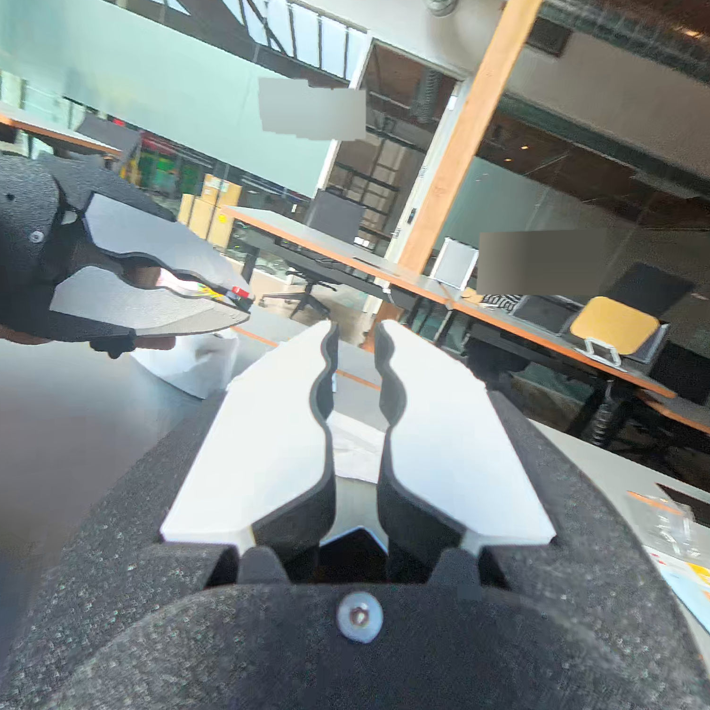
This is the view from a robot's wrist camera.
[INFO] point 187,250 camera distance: 20.0 cm
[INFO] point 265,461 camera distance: 7.5 cm
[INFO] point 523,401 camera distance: 355.9 cm
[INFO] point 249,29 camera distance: 353.9 cm
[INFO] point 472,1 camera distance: 322.7 cm
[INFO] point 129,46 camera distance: 369.8 cm
